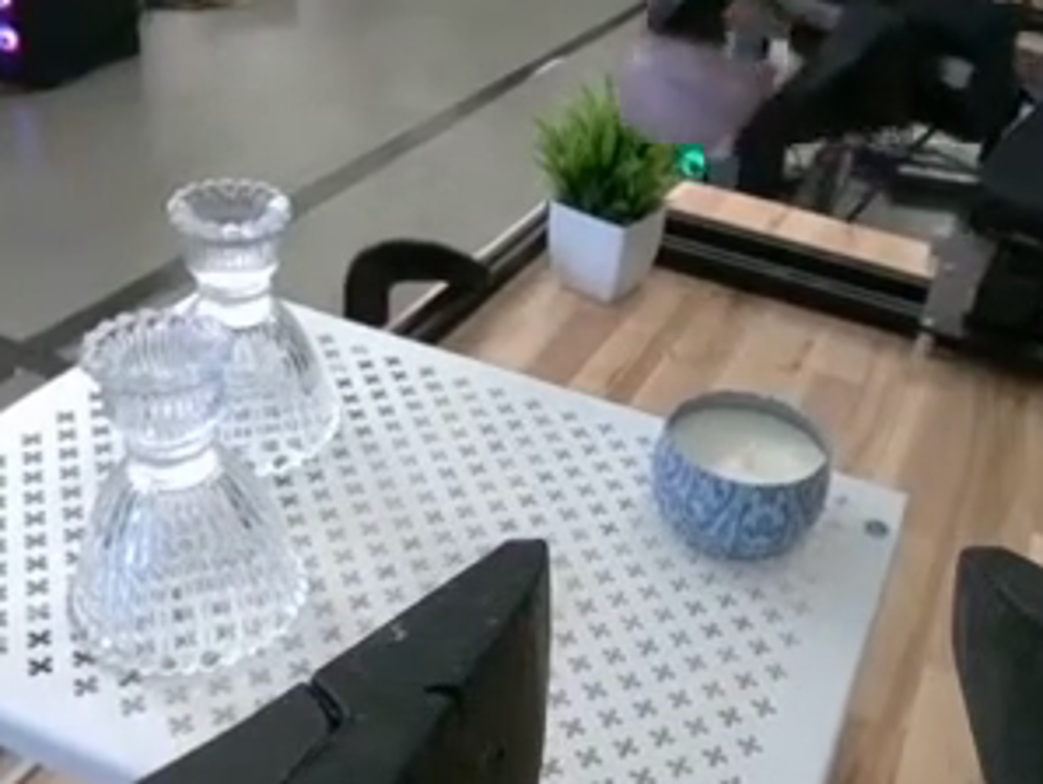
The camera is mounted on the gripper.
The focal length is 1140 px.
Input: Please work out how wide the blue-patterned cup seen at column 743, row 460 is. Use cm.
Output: 5.9
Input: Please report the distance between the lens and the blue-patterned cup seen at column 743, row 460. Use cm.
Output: 39.0
